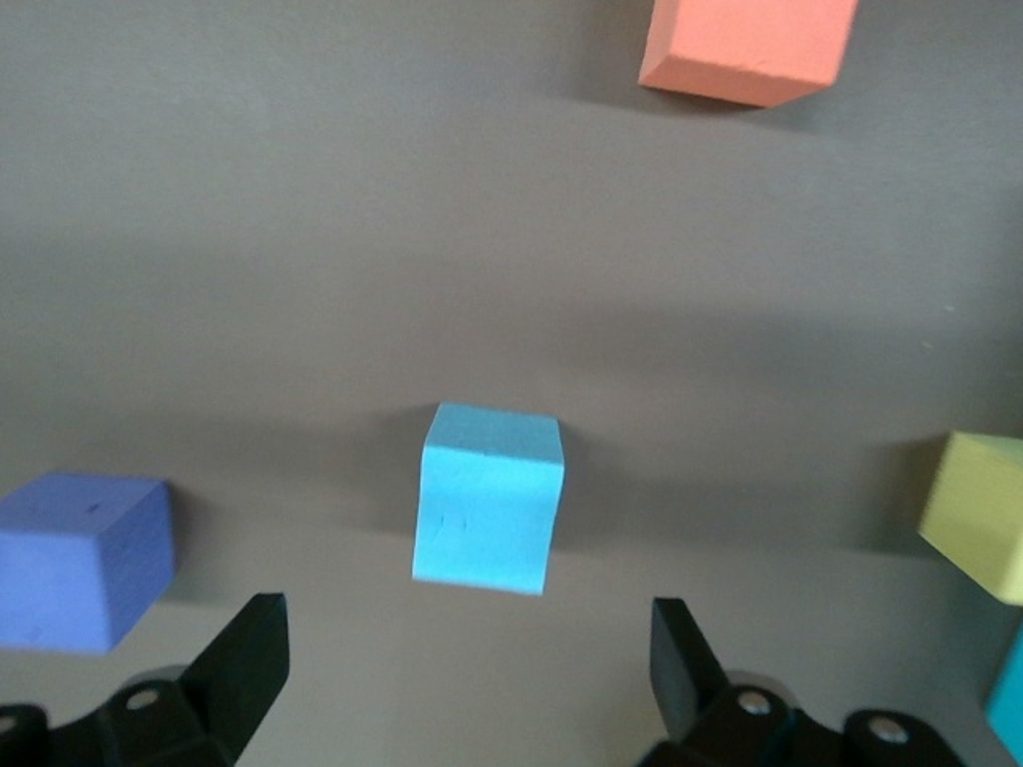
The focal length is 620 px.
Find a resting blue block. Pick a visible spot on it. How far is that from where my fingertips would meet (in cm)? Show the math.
Where the fingertips would meet: pixel (474, 611), depth ≈ 16.4 cm
Resting blue block: pixel (87, 544), depth ≈ 26.6 cm
Ahead = object depth − fingertip depth = 26.6 − 16.4 = 10.2 cm
Right of the fingertips ≈ -17.5 cm
Down from the fingertips ≈ 0.9 cm
Total distance = √(ahead² + right² + down²) = √(10.2² + (-17.5)² + 0.9²) = 20.3 cm
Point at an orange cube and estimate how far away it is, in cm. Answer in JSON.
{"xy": [747, 51], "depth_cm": 21.4}
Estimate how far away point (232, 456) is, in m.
0.315
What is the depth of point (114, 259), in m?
0.286
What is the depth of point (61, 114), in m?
0.269
